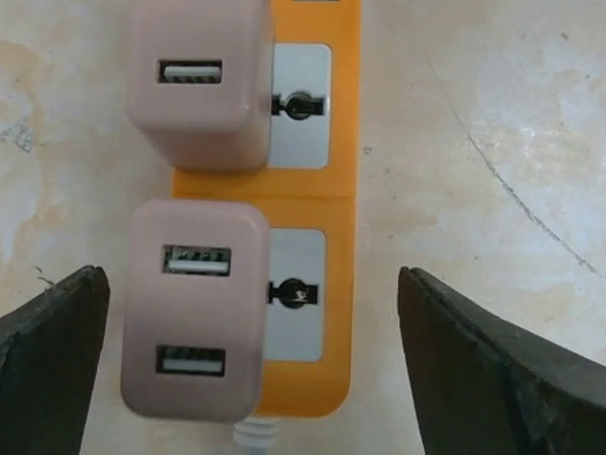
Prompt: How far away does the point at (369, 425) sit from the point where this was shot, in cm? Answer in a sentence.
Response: Relative to the camera, the point at (369, 425) sits at a depth of 17.9 cm.

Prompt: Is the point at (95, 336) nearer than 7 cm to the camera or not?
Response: no

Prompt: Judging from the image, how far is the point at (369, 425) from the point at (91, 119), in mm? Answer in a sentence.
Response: The distance from the point at (369, 425) to the point at (91, 119) is 129 mm.

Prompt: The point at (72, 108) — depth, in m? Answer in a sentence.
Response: From the lens, the point at (72, 108) is about 0.183 m away.

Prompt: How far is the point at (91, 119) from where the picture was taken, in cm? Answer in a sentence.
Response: Looking through the camera, the point at (91, 119) is about 18.3 cm away.

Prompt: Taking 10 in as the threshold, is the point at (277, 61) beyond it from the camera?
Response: no

